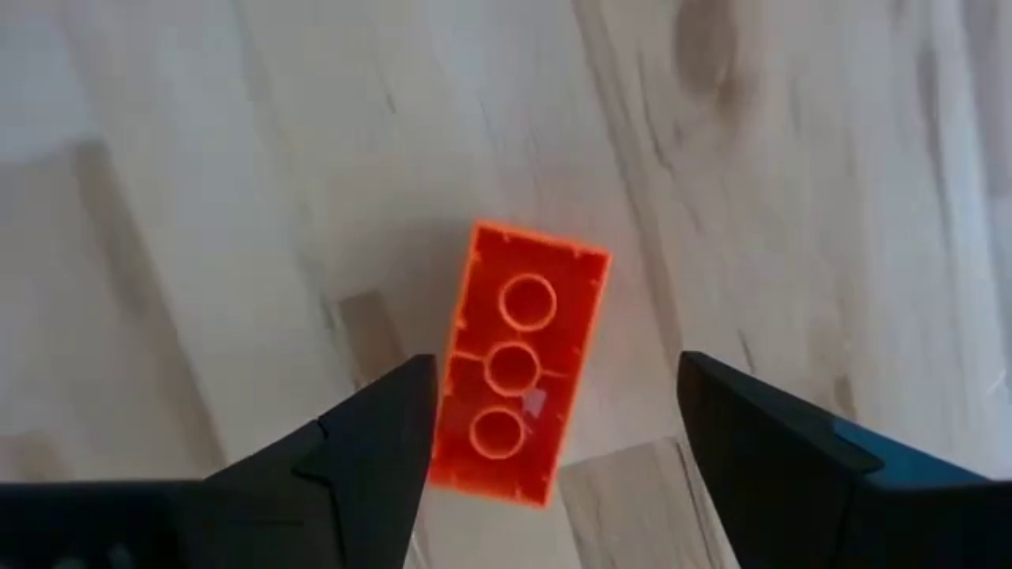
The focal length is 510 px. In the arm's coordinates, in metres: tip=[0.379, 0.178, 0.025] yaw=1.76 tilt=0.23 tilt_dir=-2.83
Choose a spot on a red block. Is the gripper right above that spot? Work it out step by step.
Red block: at (516, 380)
Spot straight below the gripper: (561, 361)
Offset right in the picture ≈ -0.010 m
Offset up in the picture ≈ -0.004 m
Picture right, in the arm's axes = (cos(yaw), sin(yaw)) = (cos(1.76), sin(1.76)) = (-0.188, 0.982)
Picture up, in the arm's axes = (-sin(yaw), cos(yaw)) = (-0.982, -0.188)
Move = offset right × picture right + offset up × picture up = -0.010 × (-0.188, 0.982) + (-0.004) × (-0.982, -0.188) = (0.006, -0.009) m
Goal = tip + move = (0.379, 0.178) + (0.006, -0.009) = (0.385, 0.169) m
Distance to move = √(0.006² + (-0.009)²) = 0.011 m
Lined up (within 0.02 m)? 0.011 < 0.02, so yes
